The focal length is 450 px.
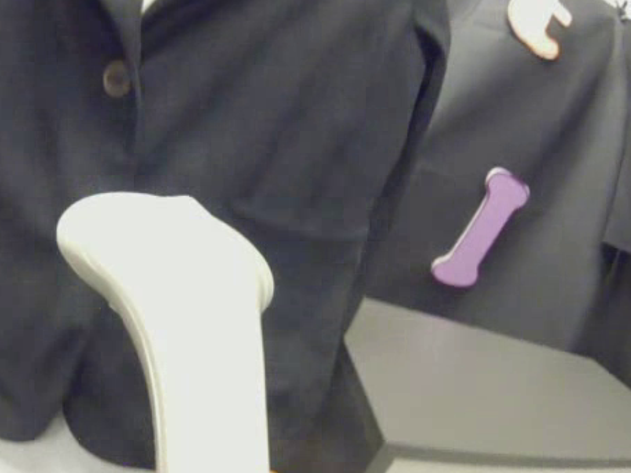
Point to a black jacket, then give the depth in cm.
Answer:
(211, 117), 27.2 cm

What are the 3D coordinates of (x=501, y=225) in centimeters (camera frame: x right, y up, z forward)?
(41.7, 4.2, 93.0)

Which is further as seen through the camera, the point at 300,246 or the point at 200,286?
the point at 300,246

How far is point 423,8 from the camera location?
12.55 inches

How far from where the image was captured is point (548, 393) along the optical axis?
417mm

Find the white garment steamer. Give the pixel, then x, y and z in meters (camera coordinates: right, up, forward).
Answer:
(191, 393), at (-0.032, -0.048, 0.108)

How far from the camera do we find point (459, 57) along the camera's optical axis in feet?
2.610

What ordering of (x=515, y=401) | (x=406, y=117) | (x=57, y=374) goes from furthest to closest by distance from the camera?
(x=515, y=401), (x=406, y=117), (x=57, y=374)

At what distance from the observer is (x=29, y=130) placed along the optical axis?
0.239 metres

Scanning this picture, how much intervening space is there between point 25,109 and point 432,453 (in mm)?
370

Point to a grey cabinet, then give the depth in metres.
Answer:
(515,421), 0.326 metres

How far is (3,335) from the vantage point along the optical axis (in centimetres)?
23.6

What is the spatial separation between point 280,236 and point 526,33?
92.0 cm

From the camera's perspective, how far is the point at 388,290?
2.977ft

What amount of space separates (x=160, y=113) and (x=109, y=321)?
15.8 cm

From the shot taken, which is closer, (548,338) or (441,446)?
(441,446)

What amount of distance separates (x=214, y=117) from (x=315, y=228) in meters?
0.105

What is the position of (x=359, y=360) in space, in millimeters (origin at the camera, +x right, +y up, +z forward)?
(39, -116, 355)

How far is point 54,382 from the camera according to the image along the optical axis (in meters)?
0.239

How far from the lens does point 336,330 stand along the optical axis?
0.318m
